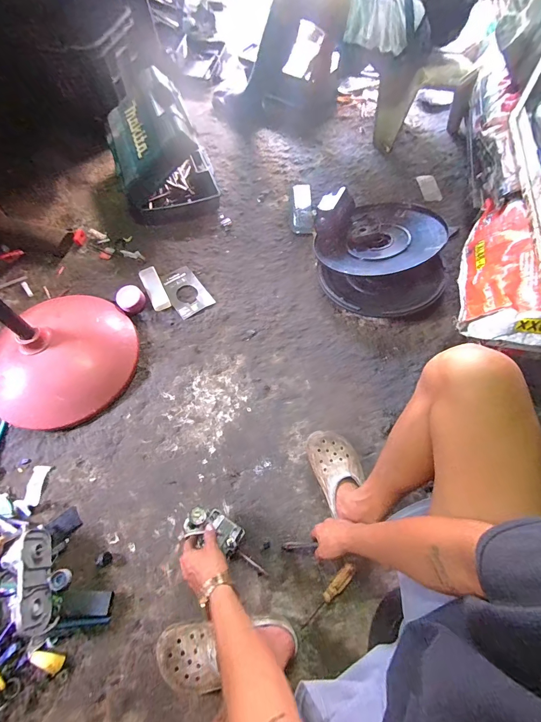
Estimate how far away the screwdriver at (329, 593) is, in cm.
66.4
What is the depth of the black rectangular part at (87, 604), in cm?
65.4
